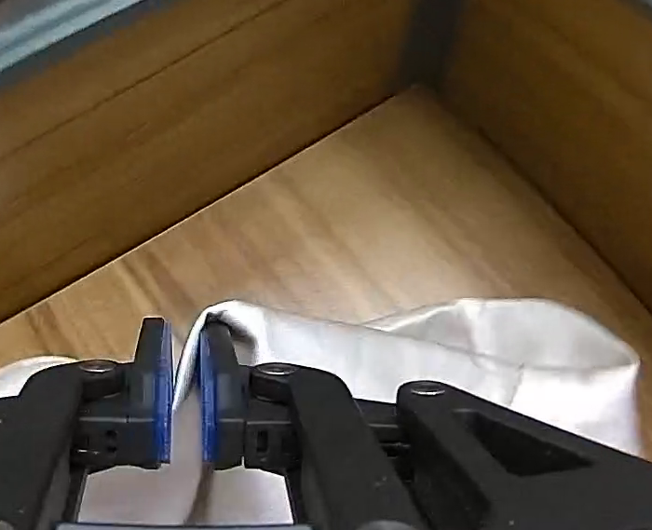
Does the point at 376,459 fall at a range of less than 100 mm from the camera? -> yes
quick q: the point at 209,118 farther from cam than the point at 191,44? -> yes
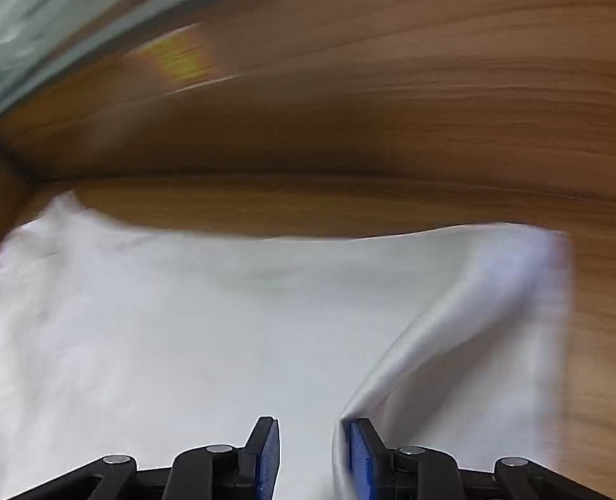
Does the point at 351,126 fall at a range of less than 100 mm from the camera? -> no
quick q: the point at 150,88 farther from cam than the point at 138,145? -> no
